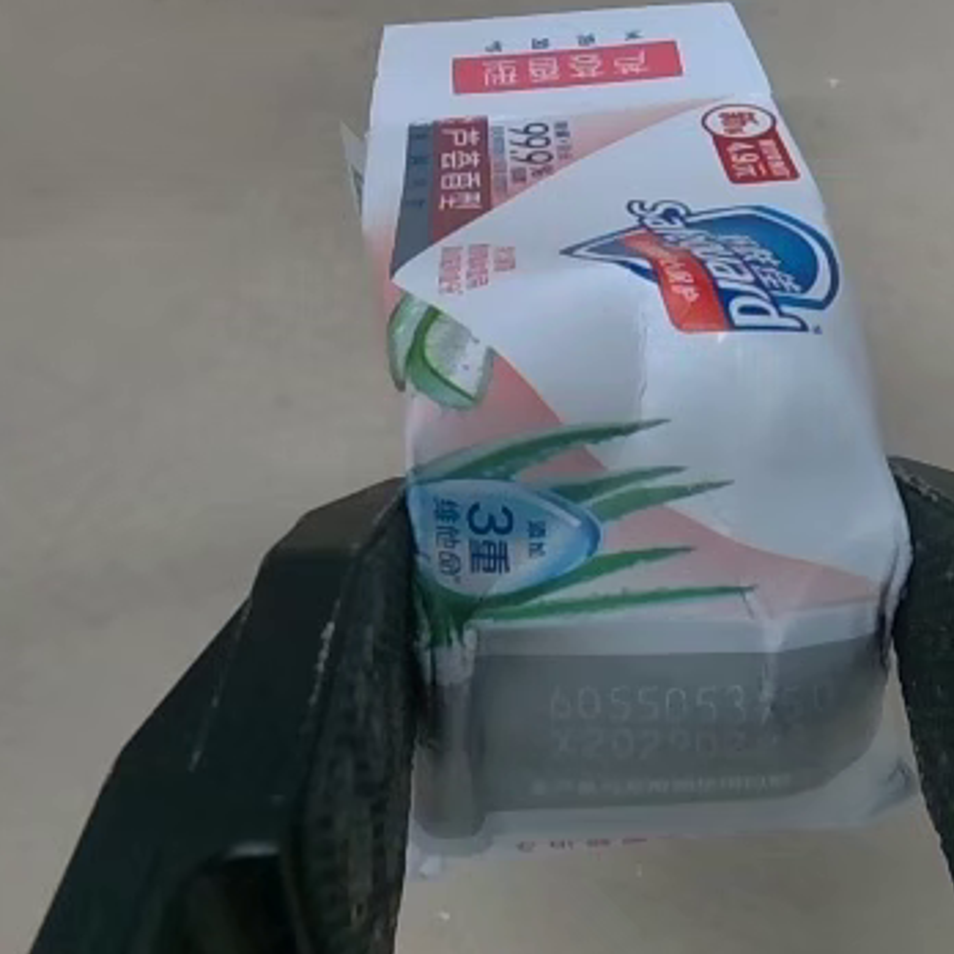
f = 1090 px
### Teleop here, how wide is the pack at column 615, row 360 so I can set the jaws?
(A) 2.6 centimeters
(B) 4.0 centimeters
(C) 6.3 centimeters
(B) 4.0 centimeters

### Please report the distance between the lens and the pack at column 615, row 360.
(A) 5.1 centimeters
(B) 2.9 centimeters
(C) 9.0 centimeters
(C) 9.0 centimeters

